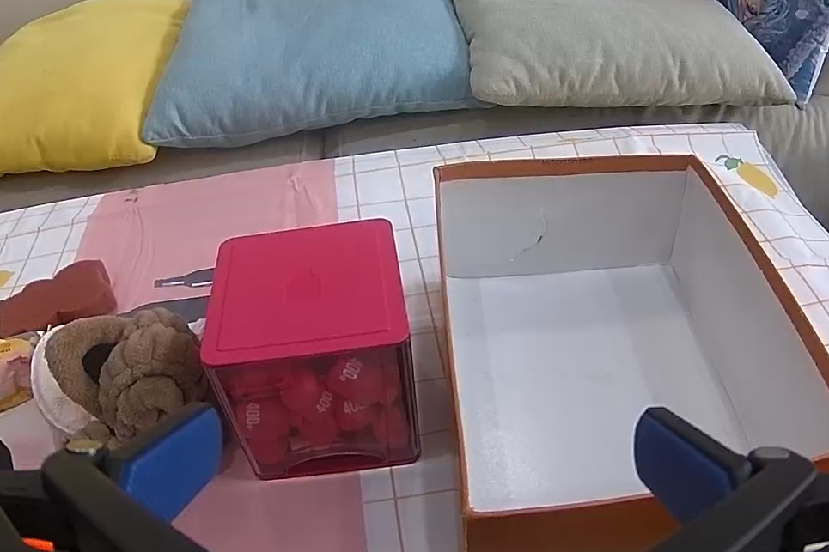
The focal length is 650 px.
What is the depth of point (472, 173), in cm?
49.7
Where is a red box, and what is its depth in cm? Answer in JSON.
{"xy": [308, 332], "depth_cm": 36.2}
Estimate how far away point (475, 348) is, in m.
0.505
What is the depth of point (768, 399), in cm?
38.5
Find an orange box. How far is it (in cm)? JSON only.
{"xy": [609, 289], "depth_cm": 54.7}
